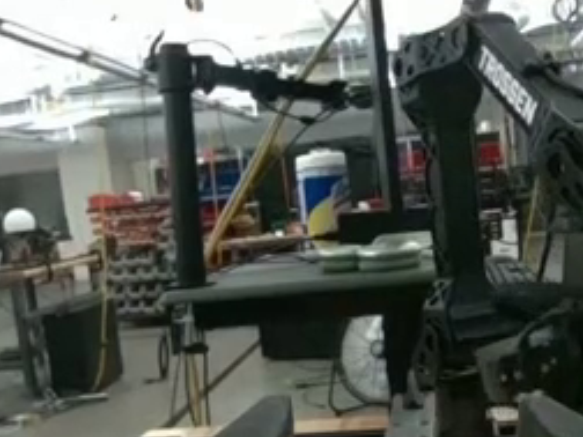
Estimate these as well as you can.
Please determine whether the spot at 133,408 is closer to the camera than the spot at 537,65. No
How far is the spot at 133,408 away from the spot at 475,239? 114.9 inches
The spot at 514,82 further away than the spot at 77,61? No
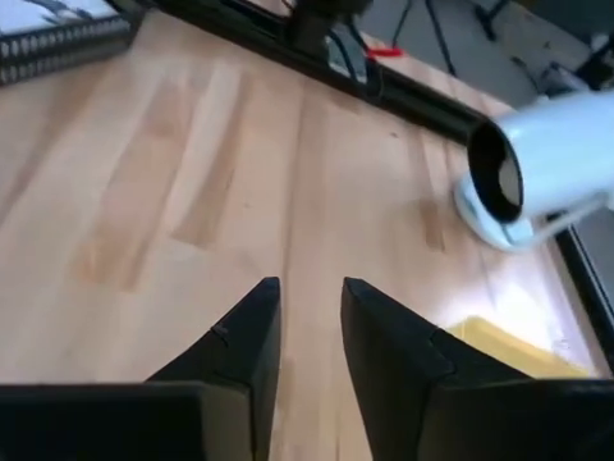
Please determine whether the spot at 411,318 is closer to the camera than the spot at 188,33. Yes
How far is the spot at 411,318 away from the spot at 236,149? 12.3 inches
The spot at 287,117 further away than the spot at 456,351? Yes
